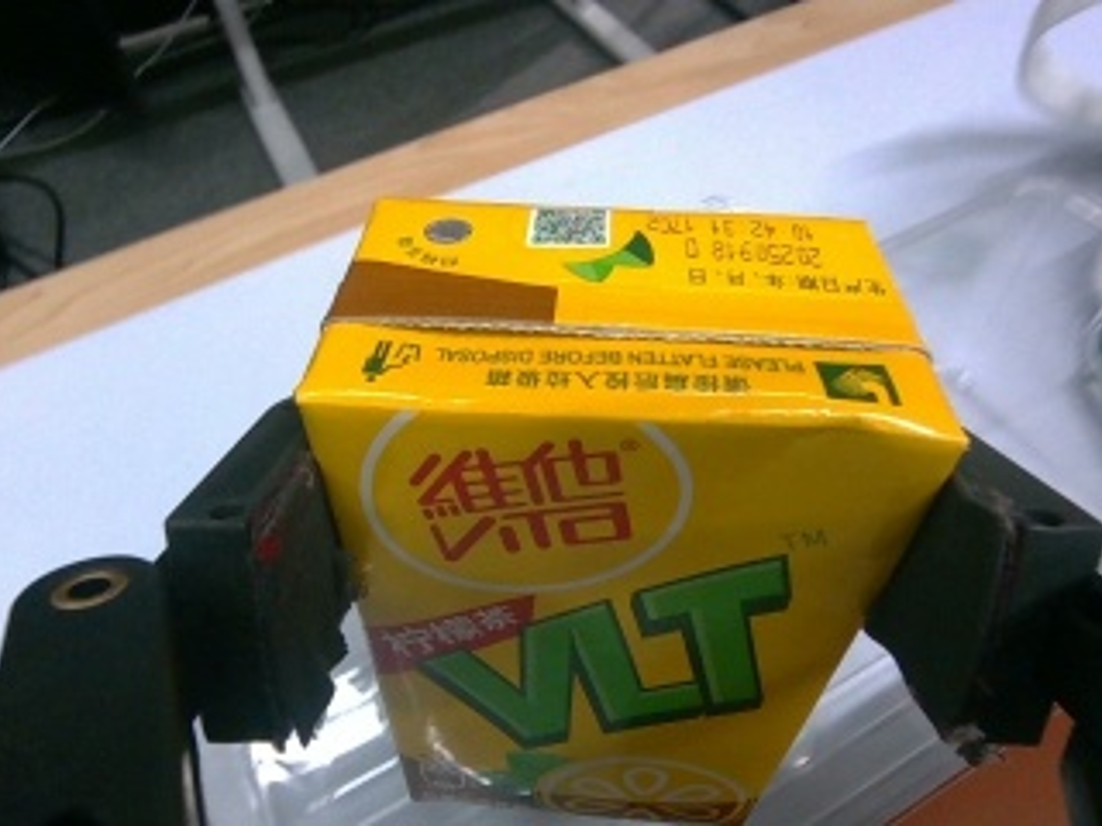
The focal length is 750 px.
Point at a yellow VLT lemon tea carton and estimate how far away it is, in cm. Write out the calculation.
Pixel: (635, 435)
Edge pixels: (331, 501), (916, 526)
Size in pixels = sqrt((916 - 331)**2 + (526 - 501)**2) = 586 px
Actual size ~ 6.6 cm
Distance from the camera = focal length * actual size / size in pixels = 750 * 6.6 / 586 = 8.4 cm
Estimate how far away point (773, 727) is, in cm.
12.0
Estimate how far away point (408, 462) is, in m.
0.081
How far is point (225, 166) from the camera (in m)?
1.473
